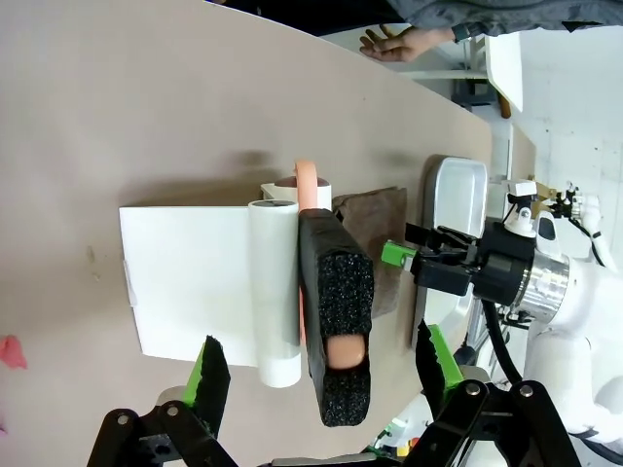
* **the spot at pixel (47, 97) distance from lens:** 13.9 centimeters.
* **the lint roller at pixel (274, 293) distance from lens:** 18.0 centimeters.
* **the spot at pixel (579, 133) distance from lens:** 269.5 centimeters.
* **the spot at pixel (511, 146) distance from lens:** 157.9 centimeters.
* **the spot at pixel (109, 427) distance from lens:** 8.3 centimeters.
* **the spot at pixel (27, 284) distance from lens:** 15.1 centimeters.
